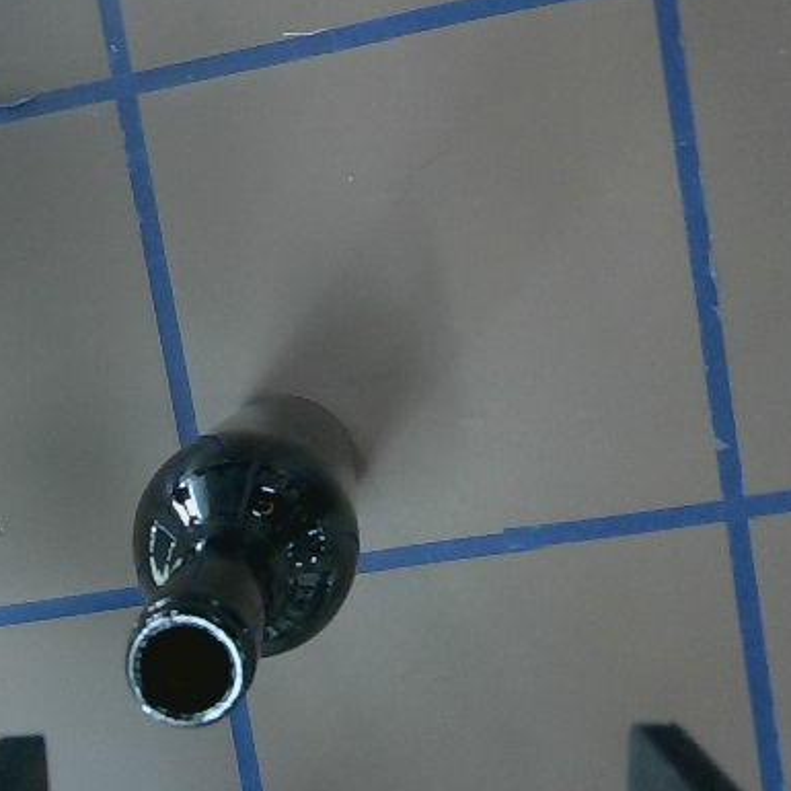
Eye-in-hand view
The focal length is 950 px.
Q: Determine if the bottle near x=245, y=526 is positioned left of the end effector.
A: Yes.
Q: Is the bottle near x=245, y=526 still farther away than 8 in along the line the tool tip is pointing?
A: No.
